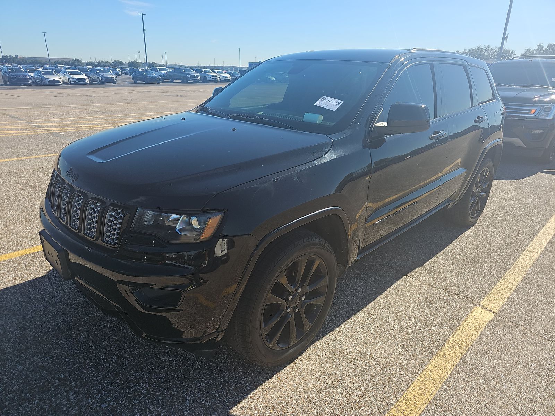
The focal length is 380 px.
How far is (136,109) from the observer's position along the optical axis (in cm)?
1433

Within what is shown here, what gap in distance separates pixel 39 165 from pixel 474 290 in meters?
6.46

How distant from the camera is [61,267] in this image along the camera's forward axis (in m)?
2.14

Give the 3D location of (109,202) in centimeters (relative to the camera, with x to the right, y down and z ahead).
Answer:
(-83, -3, 191)

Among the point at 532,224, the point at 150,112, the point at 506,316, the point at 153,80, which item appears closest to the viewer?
the point at 506,316

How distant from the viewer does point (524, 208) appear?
17.6 feet

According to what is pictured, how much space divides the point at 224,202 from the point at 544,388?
7.13 ft

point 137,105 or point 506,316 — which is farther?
point 137,105

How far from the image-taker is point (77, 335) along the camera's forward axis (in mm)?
2490

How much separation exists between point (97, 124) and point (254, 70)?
799 centimetres

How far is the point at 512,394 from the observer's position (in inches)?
87.5

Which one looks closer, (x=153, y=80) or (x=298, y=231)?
(x=298, y=231)

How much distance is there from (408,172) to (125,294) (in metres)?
2.20

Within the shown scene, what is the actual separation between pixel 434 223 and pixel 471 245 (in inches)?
25.5

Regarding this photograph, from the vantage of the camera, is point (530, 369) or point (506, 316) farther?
point (506, 316)

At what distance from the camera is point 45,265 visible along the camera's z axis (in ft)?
10.8

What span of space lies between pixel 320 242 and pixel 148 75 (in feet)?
128

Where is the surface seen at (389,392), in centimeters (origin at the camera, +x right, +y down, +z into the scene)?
(64, 106, 221)

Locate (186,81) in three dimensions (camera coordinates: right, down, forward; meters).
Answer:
(-9.83, -13.63, 41.38)

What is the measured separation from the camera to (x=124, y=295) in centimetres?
186

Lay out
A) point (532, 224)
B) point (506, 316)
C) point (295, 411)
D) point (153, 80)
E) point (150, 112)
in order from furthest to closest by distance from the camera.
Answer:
point (153, 80) > point (150, 112) > point (532, 224) > point (506, 316) > point (295, 411)

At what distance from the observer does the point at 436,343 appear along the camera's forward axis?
263 cm

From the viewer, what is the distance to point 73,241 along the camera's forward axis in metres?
2.08
